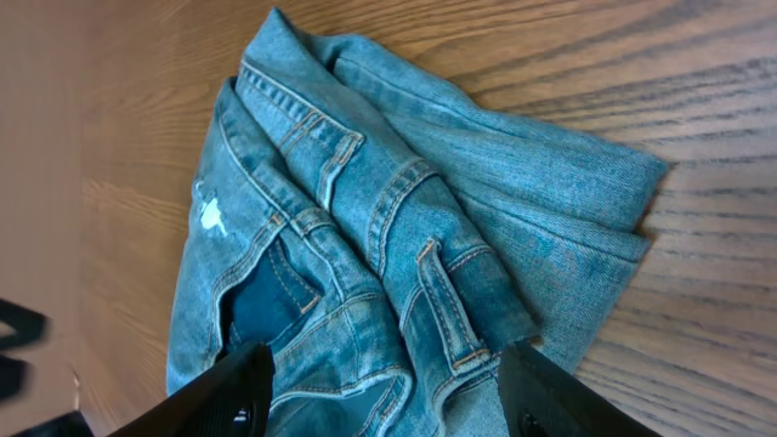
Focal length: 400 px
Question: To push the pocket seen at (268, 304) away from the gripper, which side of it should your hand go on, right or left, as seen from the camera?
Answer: right

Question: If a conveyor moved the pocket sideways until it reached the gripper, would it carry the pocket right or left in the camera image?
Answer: right

